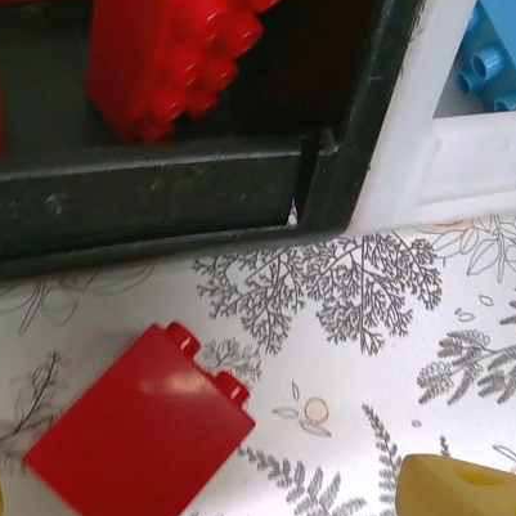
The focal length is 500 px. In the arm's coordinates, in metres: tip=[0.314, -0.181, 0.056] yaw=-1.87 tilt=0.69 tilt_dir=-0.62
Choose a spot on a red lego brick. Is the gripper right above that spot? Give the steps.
Red lego brick: at (140, 440)
Spot straight below the gripper: (186, 472)
Offset right in the picture: about -0.009 m
Offset up in the picture: about 0.007 m
Picture right, in the arm's axes = (cos(yaw), sin(yaw)) = (cos(-1.87), sin(-1.87)) = (-0.295, -0.956)
Picture up, in the arm's axes = (-sin(yaw), cos(yaw)) = (0.956, -0.295)
Move = offset right * picture right + offset up * picture up = -0.009 * (-0.295, -0.956) + 0.007 * (0.956, -0.295) = (0.009, 0.007) m
Target = tip + move = (0.314, -0.181) + (0.009, 0.007) = (0.323, -0.174) m
Distance to move = sqrt(0.009^2 + 0.007^2) = 0.011 m
Lined up (within 0.02 m)? 0.011 < 0.02, so yes
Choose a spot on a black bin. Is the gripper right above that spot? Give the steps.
Black bin: at (82, 219)
Spot straight below the gripper: (186, 472)
Offset right in the picture: about -0.023 m
Offset up in the picture: about 0.050 m
Picture right, in the arm's axes = (cos(yaw), sin(yaw)) = (cos(-1.87), sin(-1.87)) = (-0.295, -0.956)
Picture up, in the arm's axes = (-sin(yaw), cos(yaw)) = (0.956, -0.295)
Move = offset right * picture right + offset up * picture up = -0.023 * (-0.295, -0.956) + 0.050 * (0.956, -0.295) = (0.055, 0.007) m
Target = tip + move = (0.314, -0.181) + (0.055, 0.007) = (0.369, -0.174) m
Distance to move = sqrt(0.055^2 + 0.007^2) = 0.055 m
Lined up (within 0.02 m)? 0.055 >= 0.02, so no
